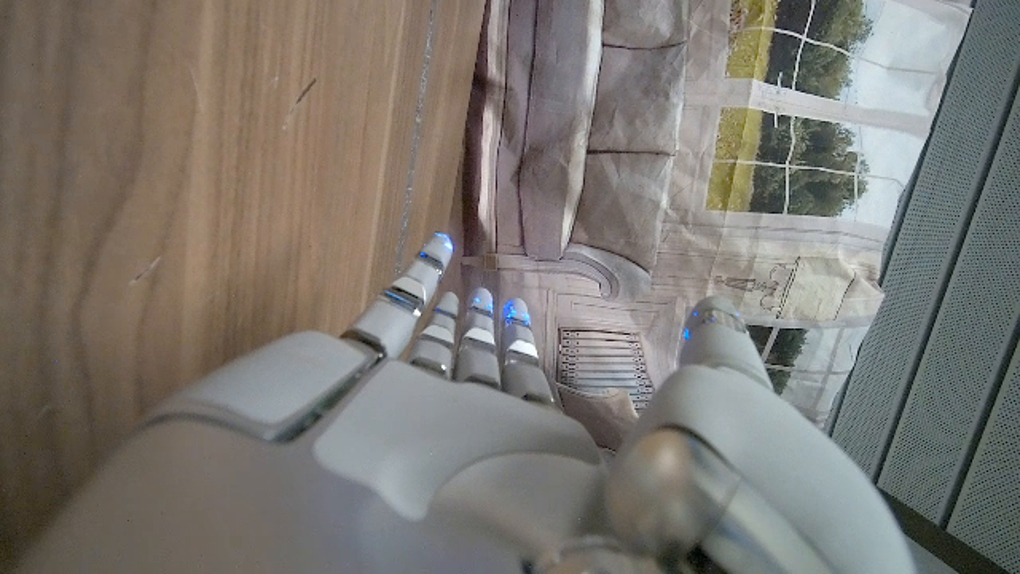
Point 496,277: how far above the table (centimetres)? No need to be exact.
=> Around 10 centimetres.
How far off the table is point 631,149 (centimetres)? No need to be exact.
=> Around 29 centimetres.
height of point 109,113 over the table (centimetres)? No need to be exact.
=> Around 0 centimetres.
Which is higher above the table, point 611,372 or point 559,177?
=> Point 611,372.
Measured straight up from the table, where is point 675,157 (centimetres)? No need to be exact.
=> Around 36 centimetres.
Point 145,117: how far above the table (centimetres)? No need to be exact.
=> Around 0 centimetres.
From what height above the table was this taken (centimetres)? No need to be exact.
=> Around 12 centimetres.
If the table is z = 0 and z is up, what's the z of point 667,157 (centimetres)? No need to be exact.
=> Around 35 centimetres.
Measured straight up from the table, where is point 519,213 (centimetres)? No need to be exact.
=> Around 12 centimetres.
